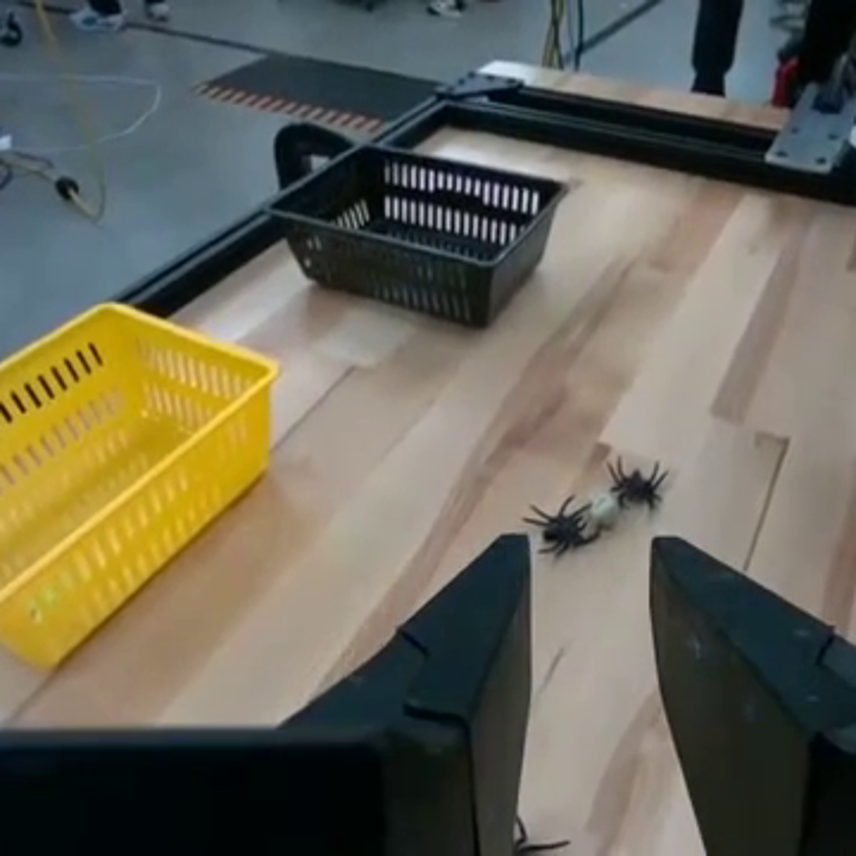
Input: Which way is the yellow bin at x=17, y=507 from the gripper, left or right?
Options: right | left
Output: left
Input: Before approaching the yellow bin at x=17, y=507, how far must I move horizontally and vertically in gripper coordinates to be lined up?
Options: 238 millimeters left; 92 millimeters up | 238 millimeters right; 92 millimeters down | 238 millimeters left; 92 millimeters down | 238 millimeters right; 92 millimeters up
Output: 238 millimeters left; 92 millimeters down
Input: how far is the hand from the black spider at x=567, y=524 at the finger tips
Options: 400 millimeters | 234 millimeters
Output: 234 millimeters
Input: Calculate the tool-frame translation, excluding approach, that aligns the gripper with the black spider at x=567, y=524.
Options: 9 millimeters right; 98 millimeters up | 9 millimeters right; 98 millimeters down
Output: 9 millimeters right; 98 millimeters down
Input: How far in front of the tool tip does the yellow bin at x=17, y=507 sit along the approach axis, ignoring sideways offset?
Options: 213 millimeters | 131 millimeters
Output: 213 millimeters
